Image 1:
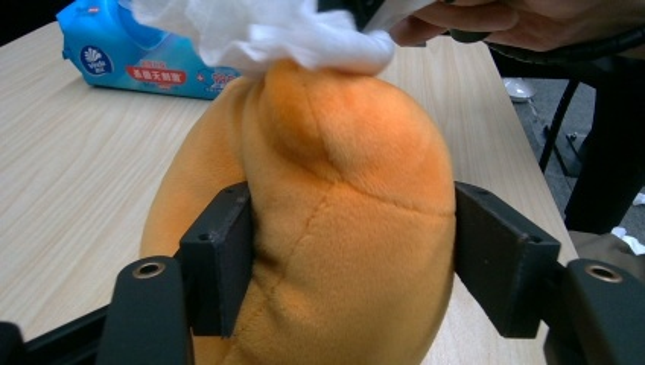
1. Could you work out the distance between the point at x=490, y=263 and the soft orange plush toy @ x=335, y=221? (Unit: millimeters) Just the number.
37
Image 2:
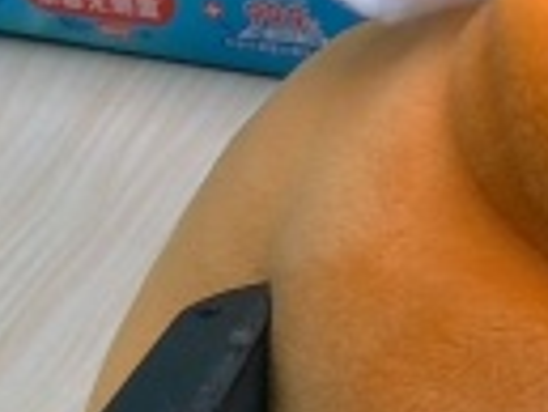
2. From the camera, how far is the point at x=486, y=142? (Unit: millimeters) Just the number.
75
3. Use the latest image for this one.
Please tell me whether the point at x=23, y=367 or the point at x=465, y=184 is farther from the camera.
point at x=23, y=367
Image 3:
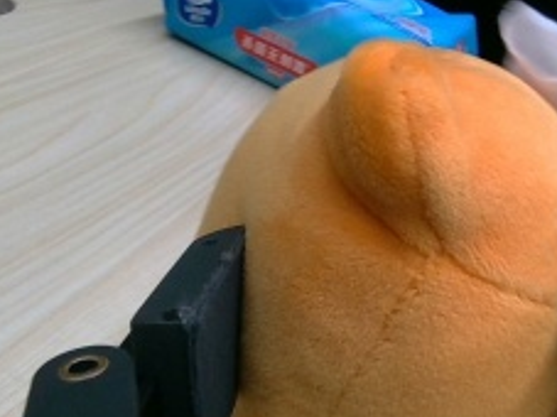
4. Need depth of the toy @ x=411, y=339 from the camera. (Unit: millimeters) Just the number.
71
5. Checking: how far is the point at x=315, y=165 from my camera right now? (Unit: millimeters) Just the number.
83
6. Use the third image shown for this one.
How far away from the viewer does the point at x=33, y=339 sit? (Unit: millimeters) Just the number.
190
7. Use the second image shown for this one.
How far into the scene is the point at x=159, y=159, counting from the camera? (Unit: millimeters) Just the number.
303
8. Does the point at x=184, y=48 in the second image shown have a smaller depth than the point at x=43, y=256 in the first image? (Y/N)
N
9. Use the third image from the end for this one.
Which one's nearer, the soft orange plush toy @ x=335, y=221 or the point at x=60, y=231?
soft orange plush toy @ x=335, y=221
